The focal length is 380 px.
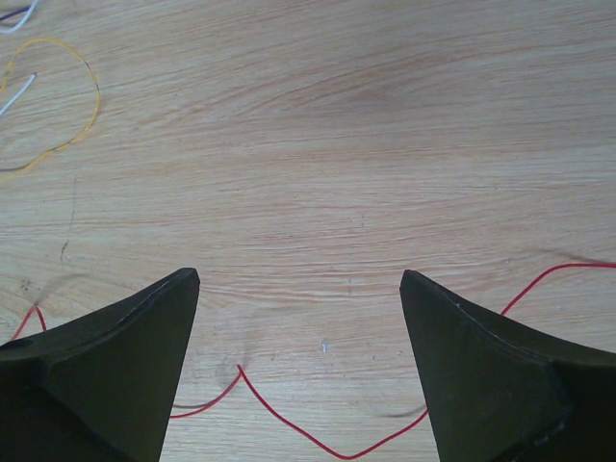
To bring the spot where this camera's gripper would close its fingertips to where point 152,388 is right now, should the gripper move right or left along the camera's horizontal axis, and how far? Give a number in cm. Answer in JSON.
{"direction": "left", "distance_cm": 3.9}

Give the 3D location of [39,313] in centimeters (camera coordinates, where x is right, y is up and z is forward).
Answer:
(-19.8, -5.8, 27.3)

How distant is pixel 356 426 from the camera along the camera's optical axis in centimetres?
25.0

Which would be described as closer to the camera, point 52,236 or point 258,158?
point 258,158

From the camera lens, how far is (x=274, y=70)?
22.7cm

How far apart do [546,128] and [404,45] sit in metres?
0.092

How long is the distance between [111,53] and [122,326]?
0.724 feet

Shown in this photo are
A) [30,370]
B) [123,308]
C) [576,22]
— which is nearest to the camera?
[30,370]

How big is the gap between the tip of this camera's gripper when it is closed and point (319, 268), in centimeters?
9.1

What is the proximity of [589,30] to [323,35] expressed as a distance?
0.469 feet

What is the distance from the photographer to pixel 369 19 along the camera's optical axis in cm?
21.5

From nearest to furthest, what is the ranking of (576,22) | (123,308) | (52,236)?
1. (123,308)
2. (576,22)
3. (52,236)

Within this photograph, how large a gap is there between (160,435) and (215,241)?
14.7cm

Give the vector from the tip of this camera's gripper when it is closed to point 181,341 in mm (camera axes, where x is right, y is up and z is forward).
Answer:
(-39, -19, -20)

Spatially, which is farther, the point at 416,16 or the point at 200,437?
the point at 200,437

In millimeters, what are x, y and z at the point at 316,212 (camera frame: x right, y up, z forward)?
(4, 13, 235)

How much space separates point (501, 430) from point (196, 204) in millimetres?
212

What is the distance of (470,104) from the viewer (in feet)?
0.702

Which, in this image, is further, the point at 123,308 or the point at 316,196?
the point at 316,196

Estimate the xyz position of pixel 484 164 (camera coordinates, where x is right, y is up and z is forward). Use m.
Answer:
(0.101, 0.040, 0.217)

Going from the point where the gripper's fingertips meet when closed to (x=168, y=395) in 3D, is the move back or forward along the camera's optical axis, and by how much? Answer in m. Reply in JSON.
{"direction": "back", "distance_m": 0.031}

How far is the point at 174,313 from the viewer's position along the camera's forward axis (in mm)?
122

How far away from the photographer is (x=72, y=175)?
0.255 m

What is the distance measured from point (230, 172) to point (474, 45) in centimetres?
16.0

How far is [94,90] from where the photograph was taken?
0.801ft

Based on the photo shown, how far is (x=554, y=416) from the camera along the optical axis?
6.0 centimetres

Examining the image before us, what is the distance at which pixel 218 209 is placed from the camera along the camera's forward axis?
9.58 inches
